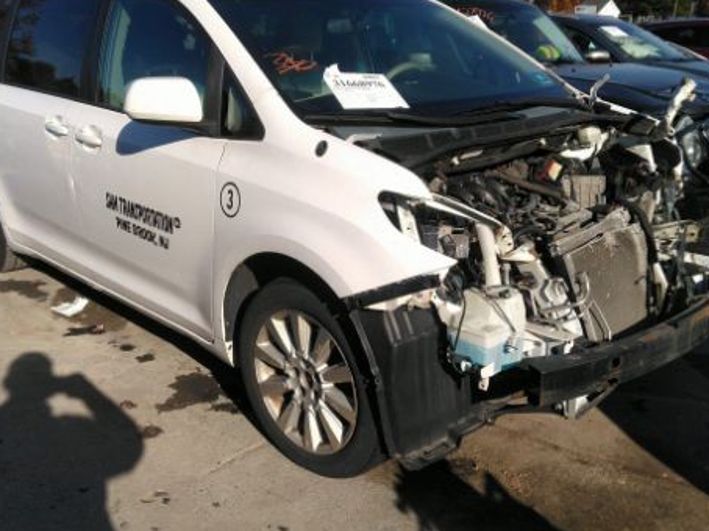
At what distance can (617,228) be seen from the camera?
3270mm

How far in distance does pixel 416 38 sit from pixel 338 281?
70.6 inches

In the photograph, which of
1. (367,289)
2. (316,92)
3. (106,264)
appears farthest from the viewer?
(106,264)

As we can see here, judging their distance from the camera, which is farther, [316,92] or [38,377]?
[38,377]

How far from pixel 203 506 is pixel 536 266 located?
1560 millimetres

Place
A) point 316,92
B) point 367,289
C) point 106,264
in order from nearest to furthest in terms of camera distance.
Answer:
1. point 367,289
2. point 316,92
3. point 106,264

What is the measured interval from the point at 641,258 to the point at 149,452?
7.41 feet

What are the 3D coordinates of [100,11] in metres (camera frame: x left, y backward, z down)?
(1.29, -3.89, -1.29)

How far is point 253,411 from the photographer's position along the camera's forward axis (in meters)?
3.50

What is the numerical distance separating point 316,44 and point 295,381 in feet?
4.94

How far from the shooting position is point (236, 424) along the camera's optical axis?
3577mm

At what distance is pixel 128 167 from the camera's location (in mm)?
3585

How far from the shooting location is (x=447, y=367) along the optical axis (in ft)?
8.83

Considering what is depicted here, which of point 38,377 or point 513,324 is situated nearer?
point 513,324

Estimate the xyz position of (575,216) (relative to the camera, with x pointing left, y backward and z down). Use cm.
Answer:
(-93, -326, -21)

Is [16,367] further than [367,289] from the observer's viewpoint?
Yes

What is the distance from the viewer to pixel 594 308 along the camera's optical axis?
10.2 ft

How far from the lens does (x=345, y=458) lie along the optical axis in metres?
2.99

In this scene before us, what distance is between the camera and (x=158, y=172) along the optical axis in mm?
3419

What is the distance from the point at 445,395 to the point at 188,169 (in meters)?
1.44

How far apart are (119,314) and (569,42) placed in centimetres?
520

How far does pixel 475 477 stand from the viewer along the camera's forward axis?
10.4ft

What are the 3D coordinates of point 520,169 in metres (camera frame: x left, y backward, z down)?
(-0.74, -3.45, -0.43)
